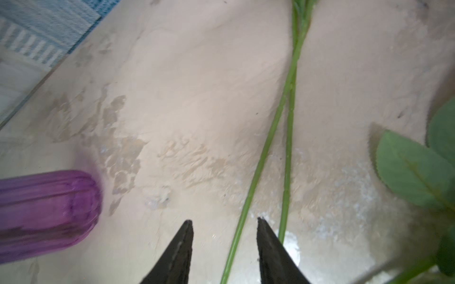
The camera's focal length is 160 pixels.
Q1. Is this statement true or false: the purple vase at 49,203 is not to the left of the thin green flower stem at 296,54?
A1. False.

Q2. Suppose the robot spins its wrist half a turn around the camera's viewing axis. Would the purple vase at 49,203 then appear left or right of the thin green flower stem at 296,54?
A2. Right.

